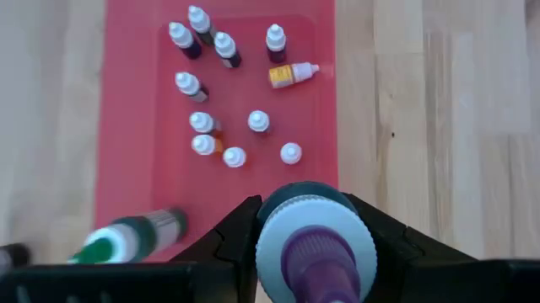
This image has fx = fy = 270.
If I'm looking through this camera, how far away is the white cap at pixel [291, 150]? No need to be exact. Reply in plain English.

It's 9 in away.

